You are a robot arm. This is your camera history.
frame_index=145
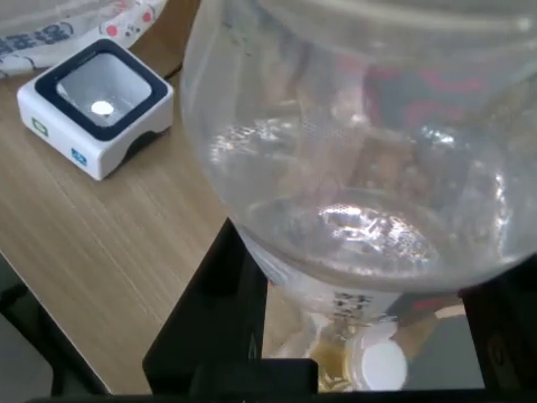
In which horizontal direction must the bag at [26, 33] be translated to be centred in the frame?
right
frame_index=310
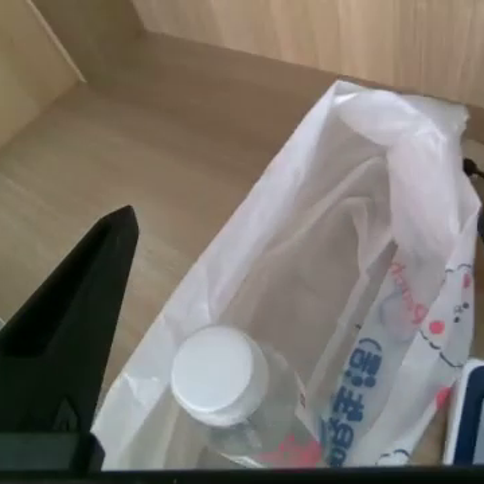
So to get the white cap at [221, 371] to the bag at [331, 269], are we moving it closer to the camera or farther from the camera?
farther
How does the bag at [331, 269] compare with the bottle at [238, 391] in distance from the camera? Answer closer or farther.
farther
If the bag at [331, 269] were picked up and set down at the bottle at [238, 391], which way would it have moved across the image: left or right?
left
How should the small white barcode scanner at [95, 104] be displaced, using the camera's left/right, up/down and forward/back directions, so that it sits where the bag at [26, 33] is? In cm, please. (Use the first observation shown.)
left by 10.8, up by 9.1, forward by 5.1
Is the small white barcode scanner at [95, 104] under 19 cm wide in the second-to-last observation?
yes
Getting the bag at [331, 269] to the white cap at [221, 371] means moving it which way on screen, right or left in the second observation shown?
left
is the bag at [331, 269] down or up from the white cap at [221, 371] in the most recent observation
up
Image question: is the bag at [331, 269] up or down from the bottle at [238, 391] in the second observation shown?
up
